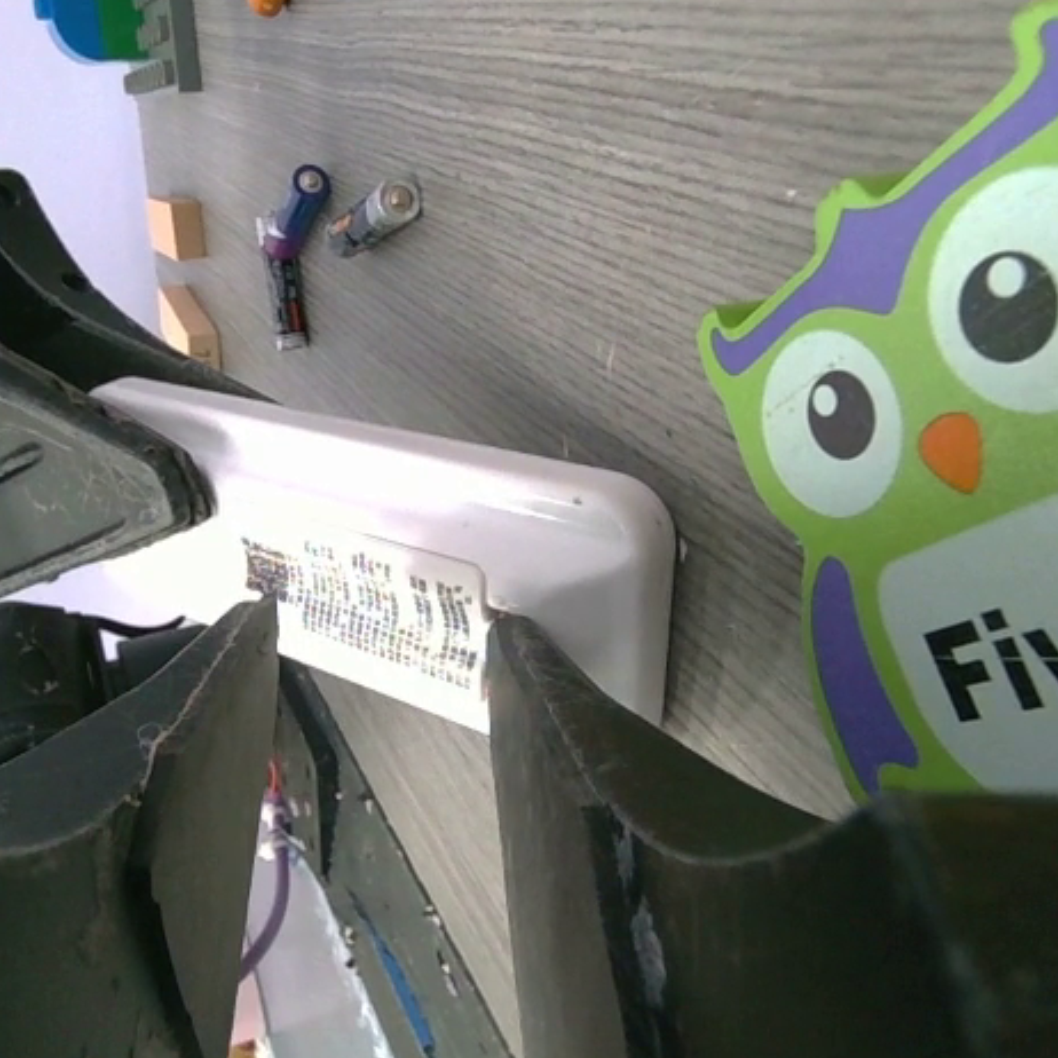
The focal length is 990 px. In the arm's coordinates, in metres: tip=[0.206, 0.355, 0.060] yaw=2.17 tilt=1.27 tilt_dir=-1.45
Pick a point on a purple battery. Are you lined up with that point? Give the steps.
Purple battery: pixel (291, 250)
Spot straight below the gripper: (452, 617)
Gap right in the image ≈ -0.176 m
Gap up in the image ≈ 0.027 m
Image right, in the arm's axes = (cos(yaw), sin(yaw)) = (cos(2.17), sin(2.17)) = (-0.564, 0.826)
Image up, in the arm's axes = (-sin(yaw), cos(yaw)) = (-0.826, -0.564)
Move = gap right × image right + gap up × image up = -0.176 × (-0.564, 0.826) + 0.027 × (-0.826, -0.564) = (0.077, -0.161) m
Goal = tip + move = (0.206, 0.355) + (0.077, -0.161) = (0.283, 0.194) m
Distance to move = √(0.077² + (-0.161)²) = 0.178 m
Lined up (within 0.02 m)? 0.178 ≥ 0.02, so no
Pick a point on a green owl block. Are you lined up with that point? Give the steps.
Green owl block: pixel (1024, 447)
Spot straight below the gripper: (452, 617)
Gap right in the image ≈ 0.074 m
Gap up in the image ≈ 0.053 m
Image right, in the arm's axes = (cos(yaw), sin(yaw)) = (cos(2.17), sin(2.17)) = (-0.564, 0.826)
Image up, in the arm's axes = (-sin(yaw), cos(yaw)) = (-0.826, -0.564)
Move = gap right × image right + gap up × image up = 0.074 × (-0.564, 0.826) + 0.053 × (-0.826, -0.564) = (-0.086, 0.031) m
Goal = tip + move = (0.206, 0.355) + (-0.086, 0.031) = (0.120, 0.386) m
Distance to move = √((-0.086)² + 0.031²) = 0.091 m
Lined up (within 0.02 m)? 0.091 ≥ 0.02, so no
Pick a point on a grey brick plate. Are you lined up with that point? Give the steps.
Grey brick plate: pixel (159, 35)
Spot straight below the gripper: (452, 617)
Gap right in the image ≈ -0.340 m
Gap up in the image ≈ 0.091 m
Image right, in the arm's axes = (cos(yaw), sin(yaw)) = (cos(2.17), sin(2.17)) = (-0.564, 0.826)
Image up, in the arm's axes = (-sin(yaw), cos(yaw)) = (-0.826, -0.564)
Move = gap right × image right + gap up × image up = -0.340 × (-0.564, 0.826) + 0.091 × (-0.826, -0.564) = (0.117, -0.332) m
Goal = tip + move = (0.206, 0.355) + (0.117, -0.332) = (0.323, 0.023) m
Distance to move = √(0.117² + (-0.332)²) = 0.352 m
Lined up (within 0.02 m)? 0.352 ≥ 0.02, so no
